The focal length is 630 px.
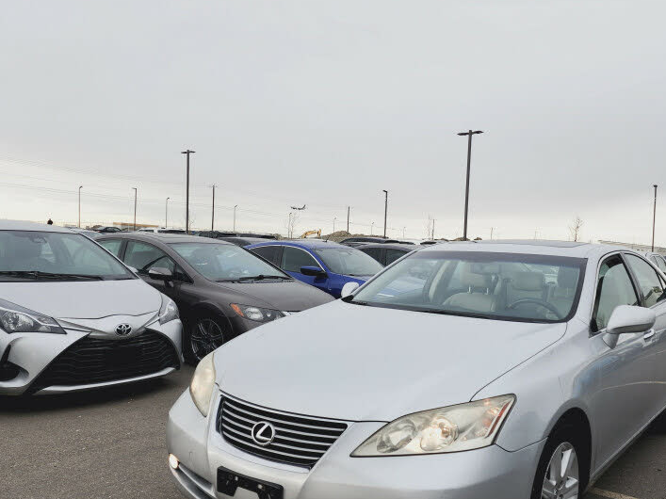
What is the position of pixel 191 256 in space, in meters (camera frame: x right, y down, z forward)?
(-1.73, 0.10, 7.99)

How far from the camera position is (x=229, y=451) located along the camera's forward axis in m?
2.65

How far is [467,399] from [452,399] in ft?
0.20

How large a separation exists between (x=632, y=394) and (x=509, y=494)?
168 cm

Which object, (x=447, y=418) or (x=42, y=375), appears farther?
(x=42, y=375)

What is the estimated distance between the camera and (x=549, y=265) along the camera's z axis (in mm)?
3845

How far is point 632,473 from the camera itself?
4052 mm

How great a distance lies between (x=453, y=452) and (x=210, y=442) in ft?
3.47

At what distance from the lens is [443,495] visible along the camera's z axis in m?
2.24

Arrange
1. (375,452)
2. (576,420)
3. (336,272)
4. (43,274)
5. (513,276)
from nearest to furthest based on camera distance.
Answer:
(375,452) < (576,420) < (513,276) < (43,274) < (336,272)

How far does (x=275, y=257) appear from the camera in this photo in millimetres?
11358

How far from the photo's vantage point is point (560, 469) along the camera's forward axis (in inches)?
108

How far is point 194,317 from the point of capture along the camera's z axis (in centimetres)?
724

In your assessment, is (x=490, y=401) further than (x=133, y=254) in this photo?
No

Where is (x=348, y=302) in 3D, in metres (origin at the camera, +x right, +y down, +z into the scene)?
(0.10, 0.35, 4.14)

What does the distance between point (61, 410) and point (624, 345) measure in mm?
4457

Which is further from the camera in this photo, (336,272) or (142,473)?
(336,272)

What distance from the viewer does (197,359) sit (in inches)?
291

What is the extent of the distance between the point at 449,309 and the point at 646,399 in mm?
1525

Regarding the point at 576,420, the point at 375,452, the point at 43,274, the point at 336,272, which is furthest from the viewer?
the point at 336,272

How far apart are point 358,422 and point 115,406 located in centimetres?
380

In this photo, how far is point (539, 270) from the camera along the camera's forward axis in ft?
12.5

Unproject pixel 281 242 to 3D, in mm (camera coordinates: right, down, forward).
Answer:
(-901, -116, 11374)
